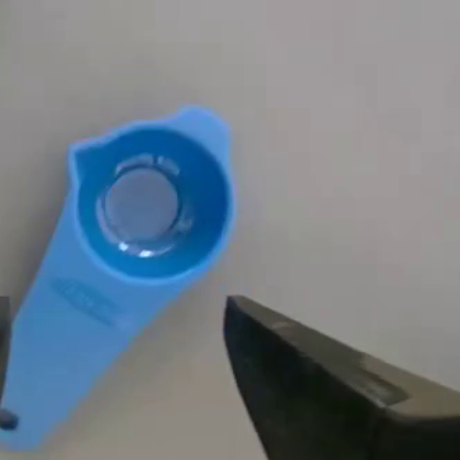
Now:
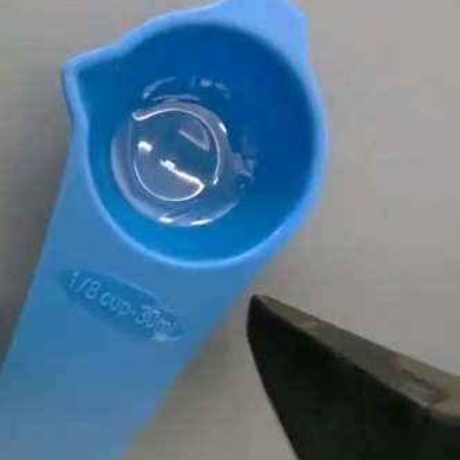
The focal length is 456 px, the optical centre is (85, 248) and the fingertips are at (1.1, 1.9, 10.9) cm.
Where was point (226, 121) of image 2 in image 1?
[176, 186]
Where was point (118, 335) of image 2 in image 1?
[94, 320]
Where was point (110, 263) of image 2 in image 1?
[86, 277]
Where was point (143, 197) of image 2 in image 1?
[115, 232]
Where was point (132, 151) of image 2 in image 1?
[110, 202]
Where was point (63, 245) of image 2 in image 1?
[56, 261]
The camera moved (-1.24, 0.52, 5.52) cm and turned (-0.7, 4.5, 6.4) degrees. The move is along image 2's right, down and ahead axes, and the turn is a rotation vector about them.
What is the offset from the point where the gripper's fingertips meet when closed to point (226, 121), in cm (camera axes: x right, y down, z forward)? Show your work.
Same point in image 1: (176, 186)
Lens distortion: small
With the camera's turn undone = (176, 186) rotated by (0.7, -4.5, -6.4) degrees = (132, 173)
Disparity in x = 132 - 226 = -94 px
Pixels from centre = 132 - 85 = 47 px
Depth = (focal length × move right - pixels from centre × move ahead) / disparity = (456 × (-1.24) - 47 × 5.52) / (-94) = (-565.44 - 259.44) / (-94) = -824.88 / (-94) = 8.8 cm
Right of the camera = (x - centre x) × depth / focal length = (226 - 85) × 8.8 / 456 = 2.7 cm
Down from the camera = (y - centre y) × depth / focal length = (121 - 248) × 8.8 / 456 = -2.5 cm
Offset = (right, down, depth) - fingertips = (2.7, -2.5, 8.8) - (1.1, 1.9, 10.9) = (1.6, -4.4, -2.1) cm
Between the fingers? no
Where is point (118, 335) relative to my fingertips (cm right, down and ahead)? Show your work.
Same point in image 1: (94, 320)
Lens distortion: small
With the camera's turn undone = (94, 320) rotated by (0.7, -4.5, -6.4) degrees = (66, 315)
Disparity in x = 66 - 118 = -52 px
Pixels from centre = 66 - 85 = -19 px
Depth = (focal length × move right - pixels from centre × move ahead) / disparity = (456 × (-1.24) - (-19) × 5.52) / (-52) = (-565.44 - (-104.88)) / (-52) = -460.56 / (-52) = 8.9 cm
Right of the camera = (x - centre x) × depth / focal length = (118 - 85) × 8.9 / 456 = 0.6 cm
Down from the camera = (y - centre y) × depth / focal length = (335 - 248) × 8.9 / 456 = 1.7 cm
Offset = (right, down, depth) - fingertips = (0.6, 1.7, 8.9) - (1.1, 1.9, 10.9) = (-0.5, -0.2, -2.0) cm
Between the fingers? yes
